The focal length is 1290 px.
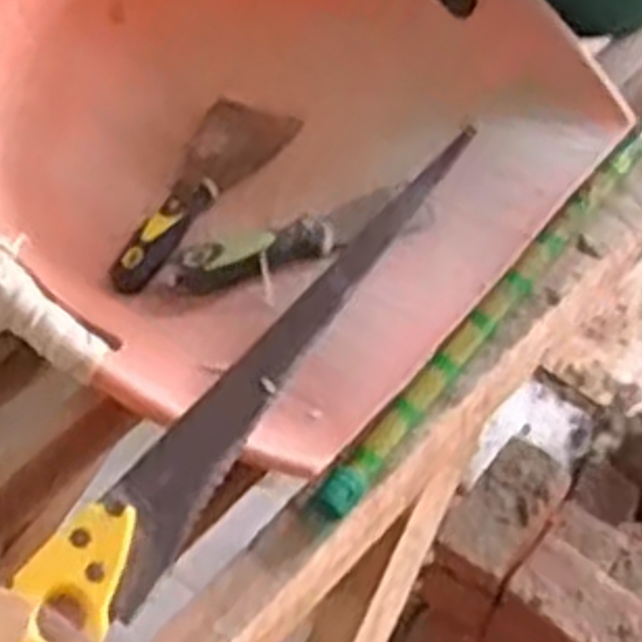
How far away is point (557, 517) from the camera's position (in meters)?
1.424

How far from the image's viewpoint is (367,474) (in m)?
0.766

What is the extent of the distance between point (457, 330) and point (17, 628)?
54.7 cm

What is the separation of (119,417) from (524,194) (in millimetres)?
308

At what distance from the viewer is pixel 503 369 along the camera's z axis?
84.1 cm

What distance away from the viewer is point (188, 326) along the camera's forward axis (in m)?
0.842

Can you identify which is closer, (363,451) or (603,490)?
(363,451)

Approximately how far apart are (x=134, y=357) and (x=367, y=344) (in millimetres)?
146

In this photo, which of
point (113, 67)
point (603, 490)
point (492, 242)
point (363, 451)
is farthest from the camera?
point (603, 490)

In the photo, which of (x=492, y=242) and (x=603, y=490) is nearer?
(x=492, y=242)

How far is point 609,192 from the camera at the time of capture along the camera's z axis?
889mm

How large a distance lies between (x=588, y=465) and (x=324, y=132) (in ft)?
2.964

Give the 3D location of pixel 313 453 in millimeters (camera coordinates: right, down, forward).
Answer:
(-4, 78, 768)

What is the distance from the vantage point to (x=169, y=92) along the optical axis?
0.994 meters

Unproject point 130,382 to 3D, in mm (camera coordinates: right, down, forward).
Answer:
(-112, 36, 765)

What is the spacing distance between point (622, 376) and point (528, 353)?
3.176 feet

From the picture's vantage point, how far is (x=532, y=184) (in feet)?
2.882

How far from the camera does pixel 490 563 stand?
4.308ft

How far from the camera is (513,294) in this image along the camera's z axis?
83.7 cm

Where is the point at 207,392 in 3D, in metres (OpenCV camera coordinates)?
(-0.067, 0.042, 0.768)

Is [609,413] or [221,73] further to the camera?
[609,413]

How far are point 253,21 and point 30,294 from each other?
32.6 centimetres

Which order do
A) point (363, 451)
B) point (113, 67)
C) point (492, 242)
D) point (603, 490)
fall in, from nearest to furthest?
point (363, 451) → point (492, 242) → point (113, 67) → point (603, 490)
